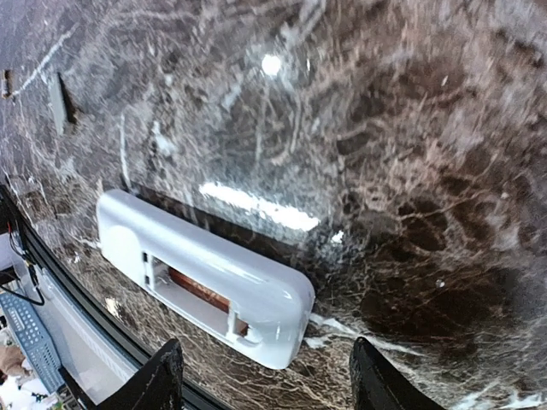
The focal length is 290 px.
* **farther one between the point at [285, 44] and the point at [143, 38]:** point at [143, 38]
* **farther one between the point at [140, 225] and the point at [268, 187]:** point at [140, 225]
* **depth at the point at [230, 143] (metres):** 0.11
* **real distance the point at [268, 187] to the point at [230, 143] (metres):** 0.02
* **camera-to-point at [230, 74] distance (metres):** 0.10
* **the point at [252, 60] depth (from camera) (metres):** 0.10
